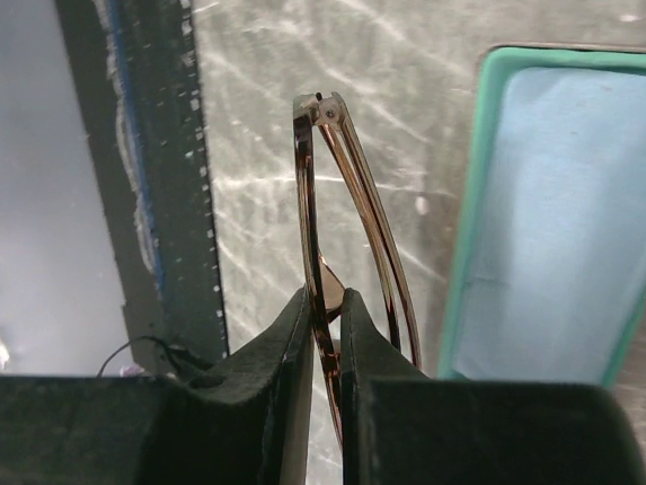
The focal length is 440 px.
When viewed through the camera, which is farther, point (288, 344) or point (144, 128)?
point (144, 128)

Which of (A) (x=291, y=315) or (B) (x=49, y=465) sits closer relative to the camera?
(B) (x=49, y=465)

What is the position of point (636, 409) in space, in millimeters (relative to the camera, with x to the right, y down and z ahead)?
(128, 68, 173)

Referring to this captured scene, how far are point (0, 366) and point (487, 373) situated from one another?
758 millimetres

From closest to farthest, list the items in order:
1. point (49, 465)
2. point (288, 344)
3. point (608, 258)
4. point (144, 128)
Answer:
point (49, 465), point (288, 344), point (608, 258), point (144, 128)

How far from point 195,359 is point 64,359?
27.2 cm

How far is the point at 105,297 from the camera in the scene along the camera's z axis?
40.1cm

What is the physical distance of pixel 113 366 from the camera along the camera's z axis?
45.5 cm

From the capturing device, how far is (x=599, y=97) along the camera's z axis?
0.14 m

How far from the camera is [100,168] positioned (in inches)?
12.77

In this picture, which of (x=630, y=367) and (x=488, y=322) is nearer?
(x=630, y=367)

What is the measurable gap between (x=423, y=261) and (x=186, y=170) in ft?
0.52

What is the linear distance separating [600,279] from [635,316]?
19 mm

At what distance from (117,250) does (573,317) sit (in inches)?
12.60

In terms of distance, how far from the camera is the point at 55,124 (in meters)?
0.34

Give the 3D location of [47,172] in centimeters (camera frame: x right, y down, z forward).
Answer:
(-22.6, -5.8, 37.3)

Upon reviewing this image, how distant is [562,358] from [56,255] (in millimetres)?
429

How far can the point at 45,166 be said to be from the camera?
372 mm

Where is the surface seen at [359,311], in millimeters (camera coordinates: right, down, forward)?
(10, 19, 119)

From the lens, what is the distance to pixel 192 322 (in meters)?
0.34

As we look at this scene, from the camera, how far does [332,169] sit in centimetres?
21.5

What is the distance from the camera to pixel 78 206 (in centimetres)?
36.6

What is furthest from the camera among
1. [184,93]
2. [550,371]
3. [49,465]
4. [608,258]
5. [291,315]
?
[184,93]
